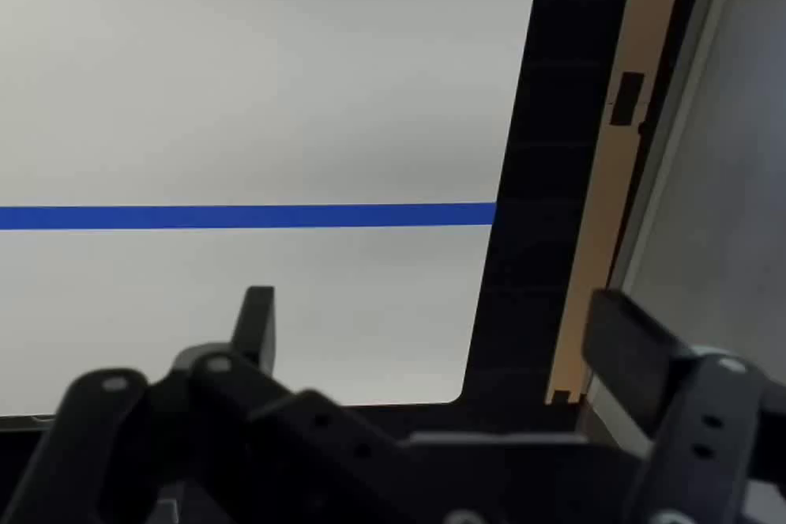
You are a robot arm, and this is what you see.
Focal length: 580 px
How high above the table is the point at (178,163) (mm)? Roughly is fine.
Approximately 0mm.
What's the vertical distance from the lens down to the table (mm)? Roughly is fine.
Approximately 493mm.
